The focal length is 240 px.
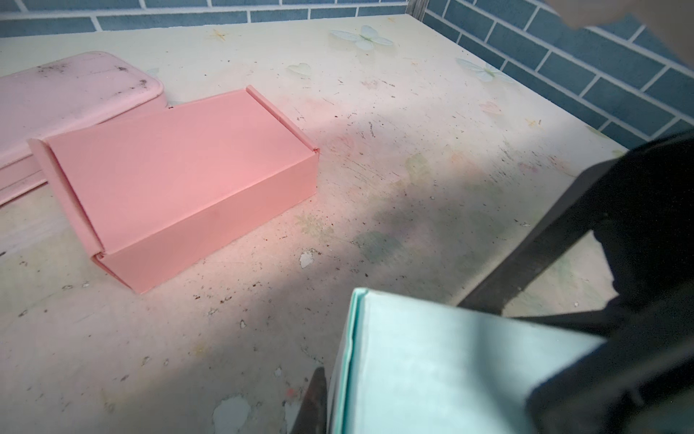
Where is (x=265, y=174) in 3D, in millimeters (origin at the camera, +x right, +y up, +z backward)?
(-51, 41, -172)

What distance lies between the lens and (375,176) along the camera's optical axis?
0.836 feet

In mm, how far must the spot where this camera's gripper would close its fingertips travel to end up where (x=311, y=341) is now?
68

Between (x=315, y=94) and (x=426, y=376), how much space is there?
0.339 metres

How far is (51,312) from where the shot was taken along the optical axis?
0.473ft

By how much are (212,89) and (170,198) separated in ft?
0.672

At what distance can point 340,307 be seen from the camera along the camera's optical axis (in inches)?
6.85

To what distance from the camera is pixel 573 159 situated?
344 millimetres

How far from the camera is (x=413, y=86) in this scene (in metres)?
0.381

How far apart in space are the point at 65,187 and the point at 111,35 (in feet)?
1.018

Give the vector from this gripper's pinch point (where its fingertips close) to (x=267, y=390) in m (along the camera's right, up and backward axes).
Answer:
(-0.040, -0.032, -0.047)

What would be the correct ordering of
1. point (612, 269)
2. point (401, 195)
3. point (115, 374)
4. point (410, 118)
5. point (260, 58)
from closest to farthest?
point (612, 269), point (115, 374), point (401, 195), point (410, 118), point (260, 58)

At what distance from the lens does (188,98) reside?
27.3 cm

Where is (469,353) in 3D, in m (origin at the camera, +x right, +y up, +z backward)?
(0.034, -0.027, -0.062)

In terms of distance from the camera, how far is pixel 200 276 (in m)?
0.169

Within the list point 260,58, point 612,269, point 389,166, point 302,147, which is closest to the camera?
point 612,269

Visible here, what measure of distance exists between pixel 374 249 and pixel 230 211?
0.375 ft

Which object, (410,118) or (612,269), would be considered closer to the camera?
(612,269)

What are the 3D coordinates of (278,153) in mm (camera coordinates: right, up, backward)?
(-46, 59, -185)

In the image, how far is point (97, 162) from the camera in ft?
0.503

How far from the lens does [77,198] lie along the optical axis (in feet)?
0.458

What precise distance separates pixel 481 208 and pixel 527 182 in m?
0.095

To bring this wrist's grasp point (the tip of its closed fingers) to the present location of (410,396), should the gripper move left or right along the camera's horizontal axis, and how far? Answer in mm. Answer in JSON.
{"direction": "right", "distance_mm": 17}

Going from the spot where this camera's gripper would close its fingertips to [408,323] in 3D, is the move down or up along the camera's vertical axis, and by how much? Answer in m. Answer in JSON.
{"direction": "up", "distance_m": 0.029}

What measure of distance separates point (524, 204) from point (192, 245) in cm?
32.7

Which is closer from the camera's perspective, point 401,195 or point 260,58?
point 401,195

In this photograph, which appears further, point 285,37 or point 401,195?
point 285,37
